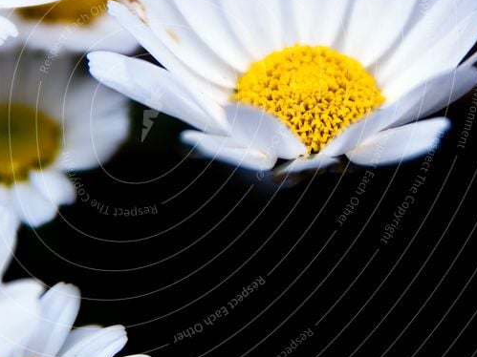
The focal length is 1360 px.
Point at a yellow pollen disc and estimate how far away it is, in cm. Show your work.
Location: (310, 91)
Endpoints: (237, 81), (382, 100)
Size in the image = √((382 - 237)² + (100 - 81)²) = 146 px
Real size ≈ 1.5 cm
Depth = focal length · real size / size in the image = 1360 · 1.5 / 146 = 14.0 cm
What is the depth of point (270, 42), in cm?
14.1
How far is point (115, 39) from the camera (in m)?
0.14
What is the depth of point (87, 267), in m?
0.14
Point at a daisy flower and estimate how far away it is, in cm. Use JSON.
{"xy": [304, 33], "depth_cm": 14.1}
